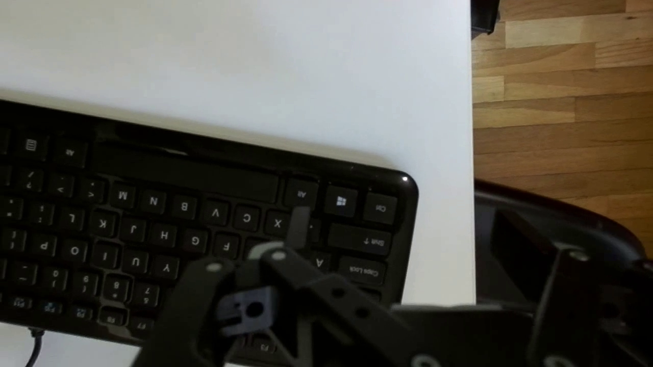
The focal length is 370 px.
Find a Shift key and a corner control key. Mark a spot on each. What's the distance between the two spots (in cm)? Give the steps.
Shift key: pixel (359, 238), depth ≈ 22.7 cm
Corner control key: pixel (380, 208), depth ≈ 22.6 cm
Gap across the image ≈ 2.2 cm
Depth gap = 22.7 − 22.6 = 0.1 cm
Total distance = √(gap across the image² + depth gap²) = √(2.2² + 0.1²) = 2.2 cm
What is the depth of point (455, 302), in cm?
24.7
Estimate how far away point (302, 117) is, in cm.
23.4
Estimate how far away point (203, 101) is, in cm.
23.4
